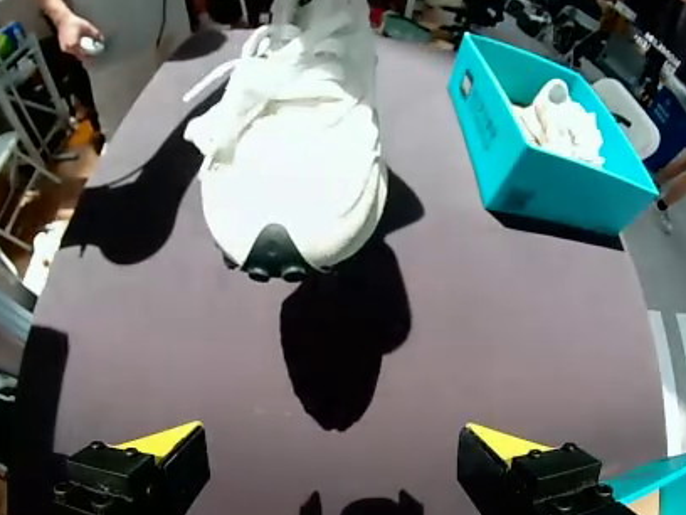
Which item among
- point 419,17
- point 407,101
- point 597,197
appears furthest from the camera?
point 419,17

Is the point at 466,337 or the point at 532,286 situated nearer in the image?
the point at 466,337

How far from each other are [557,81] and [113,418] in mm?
924

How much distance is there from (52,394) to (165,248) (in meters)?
0.245

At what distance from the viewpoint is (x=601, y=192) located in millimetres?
440

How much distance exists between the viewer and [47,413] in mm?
287

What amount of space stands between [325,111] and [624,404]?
1.787ft

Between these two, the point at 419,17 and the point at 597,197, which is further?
the point at 419,17

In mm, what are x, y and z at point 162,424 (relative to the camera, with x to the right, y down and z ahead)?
(-193, 173, 310)

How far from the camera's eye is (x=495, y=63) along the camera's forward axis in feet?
2.056

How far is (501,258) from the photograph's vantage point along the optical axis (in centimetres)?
46.8

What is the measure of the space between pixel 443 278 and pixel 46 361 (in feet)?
1.739

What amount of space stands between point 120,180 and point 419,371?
51.9 cm

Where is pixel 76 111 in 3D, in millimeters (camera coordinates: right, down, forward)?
(-1697, -1015, 1678)

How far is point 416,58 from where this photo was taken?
763 millimetres

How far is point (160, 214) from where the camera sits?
0.450 m

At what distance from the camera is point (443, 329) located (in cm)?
40.3

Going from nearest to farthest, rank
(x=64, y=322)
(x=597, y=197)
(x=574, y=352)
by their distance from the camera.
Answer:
(x=64, y=322) → (x=574, y=352) → (x=597, y=197)

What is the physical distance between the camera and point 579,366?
0.394m

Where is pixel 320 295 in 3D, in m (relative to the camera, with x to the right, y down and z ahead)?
(-0.026, 0.044, 0.410)

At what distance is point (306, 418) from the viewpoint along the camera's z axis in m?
0.336

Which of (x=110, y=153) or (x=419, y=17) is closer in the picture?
(x=110, y=153)

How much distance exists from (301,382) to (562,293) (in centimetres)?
39.0
